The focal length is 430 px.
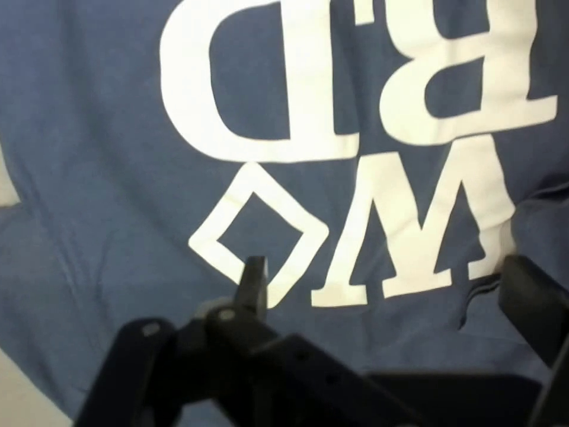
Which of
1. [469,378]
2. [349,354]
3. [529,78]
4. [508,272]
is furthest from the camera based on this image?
[349,354]

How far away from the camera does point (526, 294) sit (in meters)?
0.14

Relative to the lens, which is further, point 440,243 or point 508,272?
point 440,243

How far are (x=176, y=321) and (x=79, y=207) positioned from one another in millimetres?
105

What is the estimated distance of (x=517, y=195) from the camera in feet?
0.94

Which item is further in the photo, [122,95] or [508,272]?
[122,95]

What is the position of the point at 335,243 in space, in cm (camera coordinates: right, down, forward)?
(3.5, 2.1, 30.2)

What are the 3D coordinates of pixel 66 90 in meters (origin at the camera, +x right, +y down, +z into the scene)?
(-0.136, -0.077, 0.275)

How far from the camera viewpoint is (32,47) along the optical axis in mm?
268

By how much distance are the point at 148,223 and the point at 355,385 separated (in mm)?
245

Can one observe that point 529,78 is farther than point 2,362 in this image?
No

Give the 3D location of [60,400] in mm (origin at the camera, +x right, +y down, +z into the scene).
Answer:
(-180, 151, 356)

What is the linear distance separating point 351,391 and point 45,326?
1.059ft

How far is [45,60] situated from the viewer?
270 mm

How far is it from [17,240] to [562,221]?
14.87 inches

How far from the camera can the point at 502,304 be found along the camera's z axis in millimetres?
156

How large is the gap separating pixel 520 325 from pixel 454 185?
15.7 centimetres

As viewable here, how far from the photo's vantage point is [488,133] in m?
0.27

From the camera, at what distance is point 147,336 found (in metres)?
0.10

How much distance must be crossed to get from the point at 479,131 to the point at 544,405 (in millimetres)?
230

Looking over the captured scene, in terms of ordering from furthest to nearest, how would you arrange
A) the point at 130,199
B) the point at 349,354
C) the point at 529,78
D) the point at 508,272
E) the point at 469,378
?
the point at 349,354, the point at 130,199, the point at 529,78, the point at 508,272, the point at 469,378

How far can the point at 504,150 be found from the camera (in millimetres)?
278

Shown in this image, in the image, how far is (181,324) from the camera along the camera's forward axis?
32.5 centimetres
